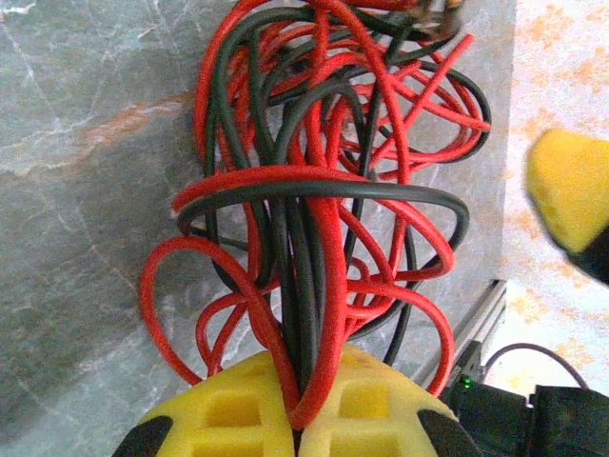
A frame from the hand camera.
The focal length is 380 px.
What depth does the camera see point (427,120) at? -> The range from the camera to point (427,120) is 0.272 meters.
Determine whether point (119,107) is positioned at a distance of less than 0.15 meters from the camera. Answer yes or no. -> yes
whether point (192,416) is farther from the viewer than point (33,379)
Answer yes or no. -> no
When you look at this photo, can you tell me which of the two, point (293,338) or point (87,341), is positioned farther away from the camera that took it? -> Of point (293,338) and point (87,341), the one farther from the camera is point (87,341).
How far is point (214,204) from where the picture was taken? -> The distance between the camera and point (214,204) comes out to 0.073 meters.
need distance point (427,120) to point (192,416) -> distance from point (427,120) to point (192,416) is roughly 0.262 meters
